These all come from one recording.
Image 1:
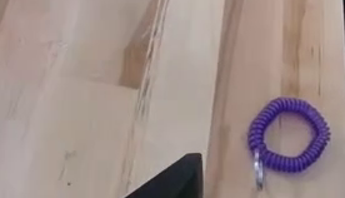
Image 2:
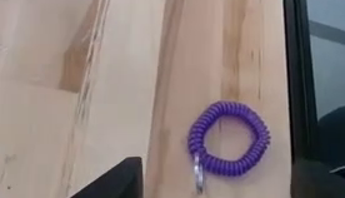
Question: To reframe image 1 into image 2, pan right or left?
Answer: right

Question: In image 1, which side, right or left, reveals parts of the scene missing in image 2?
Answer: left

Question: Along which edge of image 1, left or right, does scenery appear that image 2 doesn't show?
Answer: left

